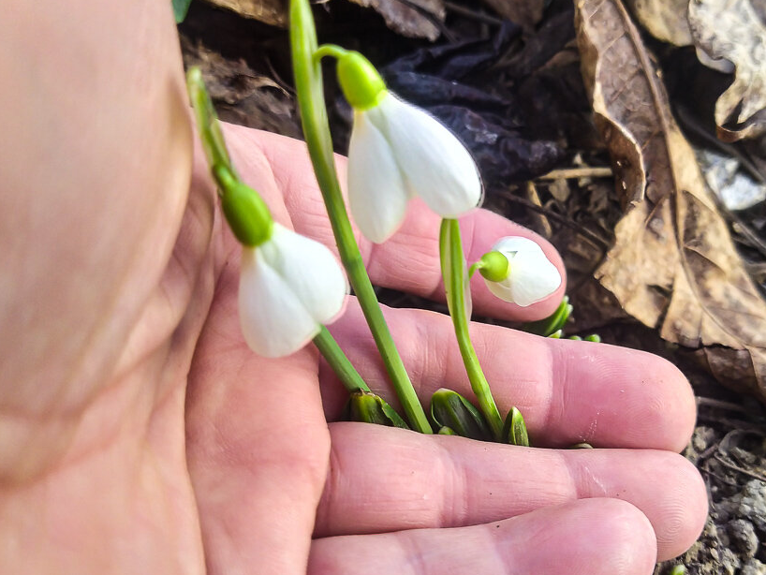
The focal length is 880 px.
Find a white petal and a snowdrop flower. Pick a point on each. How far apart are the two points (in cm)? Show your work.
White petal: at (374, 181), depth ≈ 11.1 cm
Snowdrop flower: at (400, 154), depth ≈ 11.0 cm
Gap across the image ≈ 0.5 cm
Depth gap = 11.1 − 11.0 = 0.1 cm
Distance = √(gap across the image² + depth gap²) = √(0.5² + 0.1²) = 0.5 cm
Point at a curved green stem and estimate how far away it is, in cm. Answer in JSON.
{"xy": [333, 197], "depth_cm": 12.2}
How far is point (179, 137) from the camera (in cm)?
12.0
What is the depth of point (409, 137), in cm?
10.8
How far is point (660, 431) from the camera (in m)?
0.158
